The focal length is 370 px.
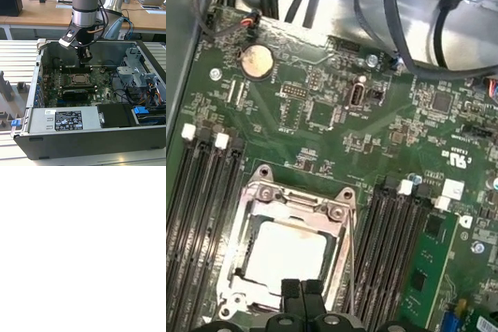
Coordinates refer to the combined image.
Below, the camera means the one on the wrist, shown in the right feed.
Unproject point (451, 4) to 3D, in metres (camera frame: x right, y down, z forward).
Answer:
(0.079, -0.108, 0.254)

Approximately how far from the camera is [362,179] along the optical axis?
9.65 inches

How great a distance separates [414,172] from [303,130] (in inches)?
3.04

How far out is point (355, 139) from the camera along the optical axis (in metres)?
0.243

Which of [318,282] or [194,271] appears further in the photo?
[194,271]

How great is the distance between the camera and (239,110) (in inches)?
9.07

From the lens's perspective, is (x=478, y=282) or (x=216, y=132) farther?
(x=478, y=282)

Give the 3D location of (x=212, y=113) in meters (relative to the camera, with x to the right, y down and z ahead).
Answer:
(-0.076, -0.033, 0.228)

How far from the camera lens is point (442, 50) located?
0.828ft

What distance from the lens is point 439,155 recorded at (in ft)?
0.830

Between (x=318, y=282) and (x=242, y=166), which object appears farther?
(x=242, y=166)

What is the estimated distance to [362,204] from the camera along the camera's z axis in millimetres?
246

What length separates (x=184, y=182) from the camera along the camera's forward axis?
0.225 meters

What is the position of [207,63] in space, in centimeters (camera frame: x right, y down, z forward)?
(-7.9, -6.5, 22.6)

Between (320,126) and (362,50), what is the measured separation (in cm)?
5.6

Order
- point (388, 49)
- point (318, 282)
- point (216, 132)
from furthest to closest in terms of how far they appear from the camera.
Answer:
1. point (388, 49)
2. point (216, 132)
3. point (318, 282)

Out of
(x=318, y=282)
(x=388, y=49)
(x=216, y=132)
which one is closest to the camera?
(x=318, y=282)

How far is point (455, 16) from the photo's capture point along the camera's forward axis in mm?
265

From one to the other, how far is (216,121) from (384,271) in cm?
14.5

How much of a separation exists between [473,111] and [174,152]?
0.645 ft

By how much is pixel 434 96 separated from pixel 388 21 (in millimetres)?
74

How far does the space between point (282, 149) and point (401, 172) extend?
7.9 cm

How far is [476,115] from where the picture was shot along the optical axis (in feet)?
0.841
